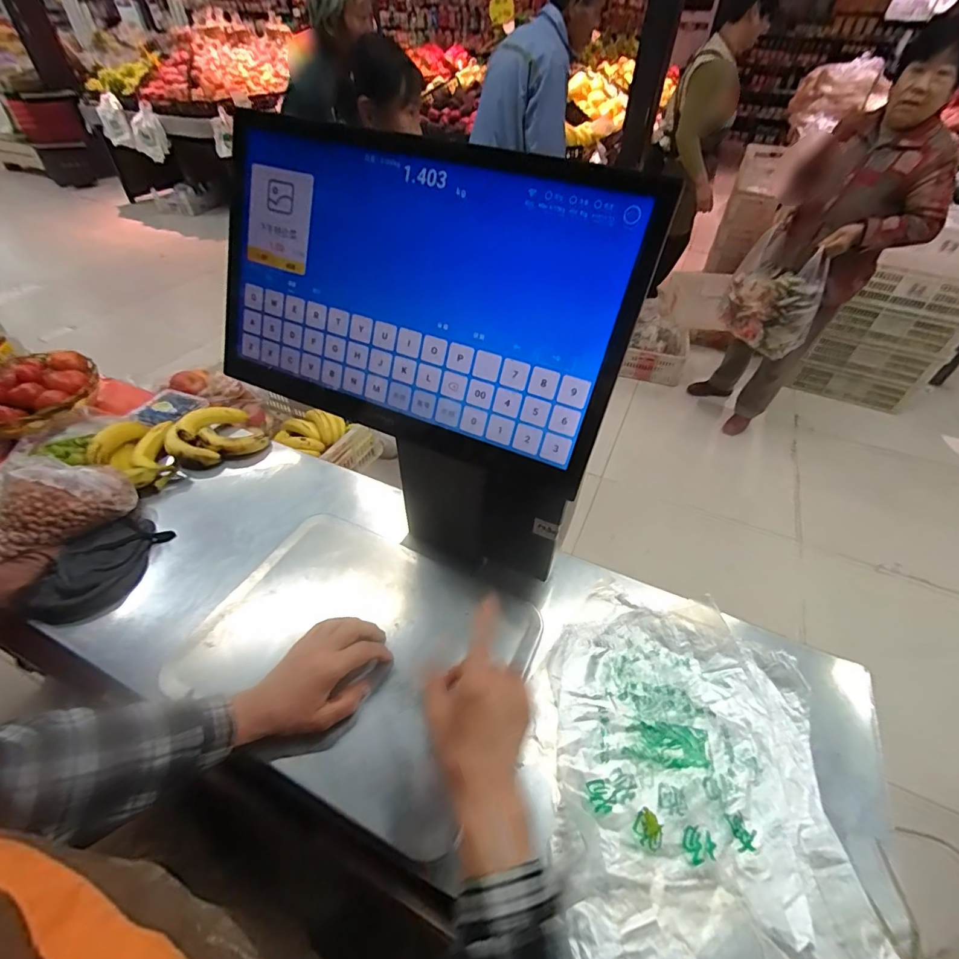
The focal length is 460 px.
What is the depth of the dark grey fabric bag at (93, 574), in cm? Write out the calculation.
Endpoints: (140, 512), (35, 621)
Actual span ≈ 22.5 cm
Apparent span = √((140 − 35)² + (621 − 512)²) = 151 px
Distance from the camera = focal length × actual span ÷ apparent span = 460 × 22.5 ÷ 151 = 68.5 cm
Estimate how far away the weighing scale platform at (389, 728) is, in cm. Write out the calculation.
Endpoints: (171, 660), (452, 847)
Actual span ≈ 42.2 cm
Apparent span = √((452 − 171)² + (847 − 660)²) = 338 px
Distance from the camera = focal length × actual span ÷ apparent span = 460 × 42.2 ÷ 338 = 57.4 cm
